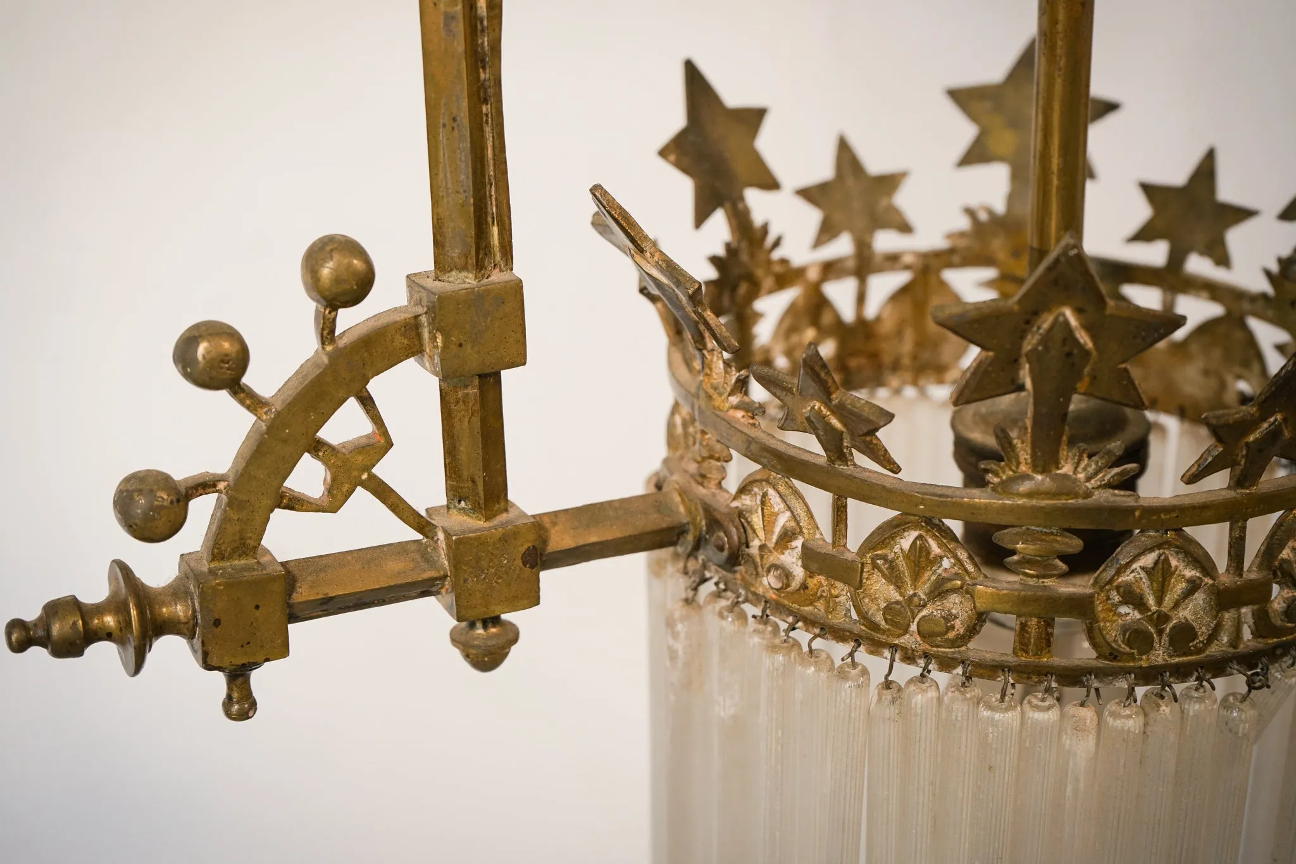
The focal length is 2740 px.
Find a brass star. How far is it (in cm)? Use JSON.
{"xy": [1038, 307], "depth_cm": 56.2}
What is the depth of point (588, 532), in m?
0.627
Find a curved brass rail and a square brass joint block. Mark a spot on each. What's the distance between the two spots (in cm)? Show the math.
Curved brass rail: at (301, 425), depth: about 58.2 cm
Square brass joint block: at (490, 562), depth: about 60.3 cm
Offset across the image: about 4.9 cm
Depth offset = 60.3 - 58.2 = 2.1 cm
Straight-line distance = sqrt(offset across the image^2 + depth offset^2) = sqrt(4.9^2 + 2.1^2) = 5.3 cm
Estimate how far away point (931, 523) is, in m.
0.595
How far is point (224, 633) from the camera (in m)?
0.586
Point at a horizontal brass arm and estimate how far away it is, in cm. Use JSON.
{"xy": [430, 570], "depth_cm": 60.3}
